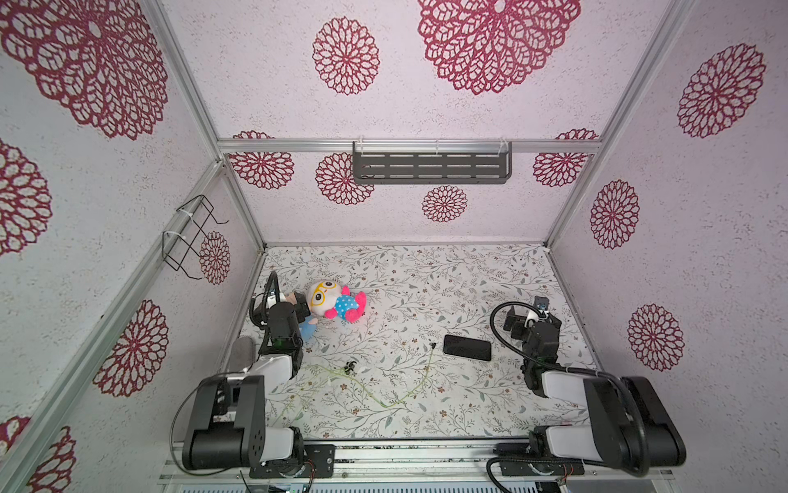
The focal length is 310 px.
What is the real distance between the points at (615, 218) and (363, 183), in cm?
81.2
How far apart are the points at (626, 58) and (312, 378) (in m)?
1.201
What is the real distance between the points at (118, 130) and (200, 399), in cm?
57.8
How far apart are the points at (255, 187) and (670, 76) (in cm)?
121.2
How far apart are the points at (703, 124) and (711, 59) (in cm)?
12.8
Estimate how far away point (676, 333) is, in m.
0.734
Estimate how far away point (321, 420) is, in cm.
81.9
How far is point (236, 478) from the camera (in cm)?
73.2
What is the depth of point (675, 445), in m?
0.427
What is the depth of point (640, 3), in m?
0.710
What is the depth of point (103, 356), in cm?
55.8
